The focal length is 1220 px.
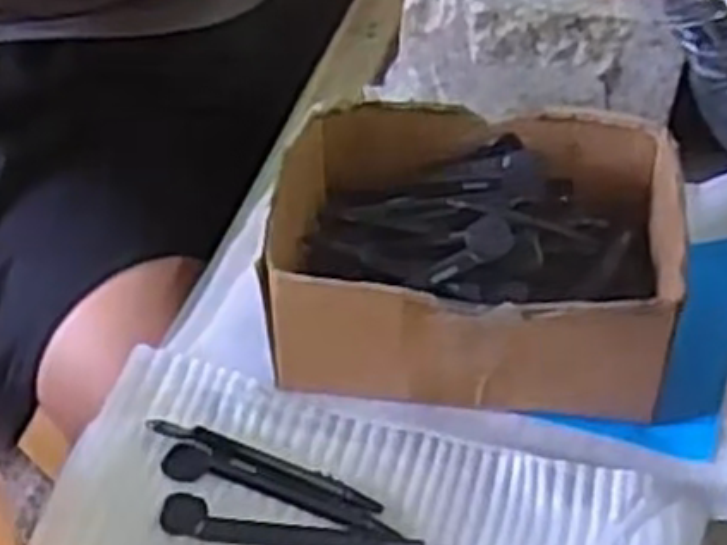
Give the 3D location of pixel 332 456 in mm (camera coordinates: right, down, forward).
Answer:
(-12, 73, 483)

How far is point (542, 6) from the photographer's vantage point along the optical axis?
0.581m

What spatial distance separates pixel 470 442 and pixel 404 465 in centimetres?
2.7

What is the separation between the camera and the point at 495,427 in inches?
19.16

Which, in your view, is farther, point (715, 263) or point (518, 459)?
point (715, 263)

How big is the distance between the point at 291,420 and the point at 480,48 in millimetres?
218

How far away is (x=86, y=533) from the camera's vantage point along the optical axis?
1.451ft

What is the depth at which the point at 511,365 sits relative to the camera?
0.473 metres

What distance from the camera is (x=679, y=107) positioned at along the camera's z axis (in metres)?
0.616

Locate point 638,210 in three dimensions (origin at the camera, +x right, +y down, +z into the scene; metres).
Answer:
(0.121, -0.027, 0.537)

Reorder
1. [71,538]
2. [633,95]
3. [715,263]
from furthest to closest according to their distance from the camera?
[633,95] > [715,263] > [71,538]

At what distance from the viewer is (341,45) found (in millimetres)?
710

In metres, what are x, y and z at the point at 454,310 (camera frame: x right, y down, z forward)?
(0.034, 0.014, 0.453)

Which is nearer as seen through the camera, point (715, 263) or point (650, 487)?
point (650, 487)

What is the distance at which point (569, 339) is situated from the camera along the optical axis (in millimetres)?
456

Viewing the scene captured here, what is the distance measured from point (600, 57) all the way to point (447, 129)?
102mm

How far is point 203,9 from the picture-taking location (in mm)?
785

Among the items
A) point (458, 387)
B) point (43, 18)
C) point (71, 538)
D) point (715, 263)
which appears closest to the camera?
point (71, 538)

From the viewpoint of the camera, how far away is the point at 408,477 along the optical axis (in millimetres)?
476

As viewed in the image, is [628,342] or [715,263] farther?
[715,263]

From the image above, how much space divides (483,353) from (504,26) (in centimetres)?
19.3

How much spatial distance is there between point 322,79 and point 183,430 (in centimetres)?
26.9
